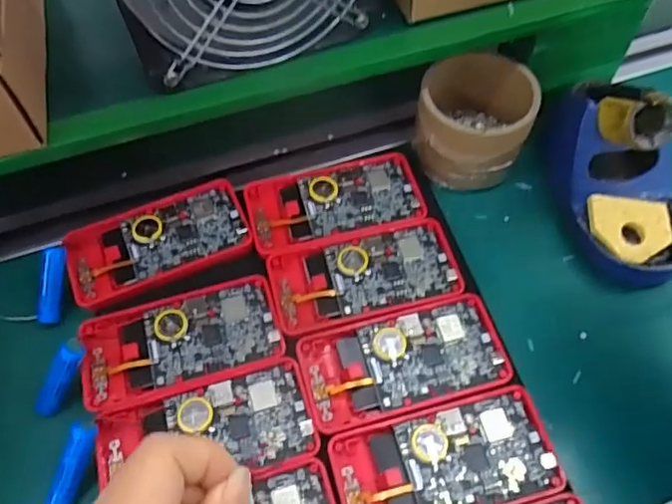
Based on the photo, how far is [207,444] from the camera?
0.743 ft

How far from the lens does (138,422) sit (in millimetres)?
355

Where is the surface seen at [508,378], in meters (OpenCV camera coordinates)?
(0.105, 0.076, 0.357)

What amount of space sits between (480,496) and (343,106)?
0.32m

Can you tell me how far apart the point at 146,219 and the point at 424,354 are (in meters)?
0.21

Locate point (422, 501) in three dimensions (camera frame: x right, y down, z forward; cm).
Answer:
(4.7, 13.7, 32.2)

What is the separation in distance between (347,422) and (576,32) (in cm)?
30.7

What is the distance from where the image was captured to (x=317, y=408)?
13.81 inches

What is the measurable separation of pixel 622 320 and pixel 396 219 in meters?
0.19

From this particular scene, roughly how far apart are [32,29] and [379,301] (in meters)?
0.28

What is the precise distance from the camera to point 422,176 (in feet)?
1.49

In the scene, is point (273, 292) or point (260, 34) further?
point (273, 292)

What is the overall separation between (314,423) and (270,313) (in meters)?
0.08

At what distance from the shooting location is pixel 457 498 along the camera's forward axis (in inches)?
12.71

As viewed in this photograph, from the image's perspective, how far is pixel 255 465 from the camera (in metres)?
0.34

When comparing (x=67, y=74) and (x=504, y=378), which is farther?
(x=67, y=74)

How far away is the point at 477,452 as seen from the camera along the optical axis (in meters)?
0.34

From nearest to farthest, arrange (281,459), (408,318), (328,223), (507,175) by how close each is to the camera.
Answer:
(281,459), (408,318), (328,223), (507,175)

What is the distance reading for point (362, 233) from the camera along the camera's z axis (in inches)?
16.23

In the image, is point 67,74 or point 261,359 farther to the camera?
point 67,74

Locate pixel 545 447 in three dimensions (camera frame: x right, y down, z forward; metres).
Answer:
(0.120, 0.112, 0.337)

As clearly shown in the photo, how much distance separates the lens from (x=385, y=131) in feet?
1.58

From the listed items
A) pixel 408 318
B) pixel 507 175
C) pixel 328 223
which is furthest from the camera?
pixel 507 175
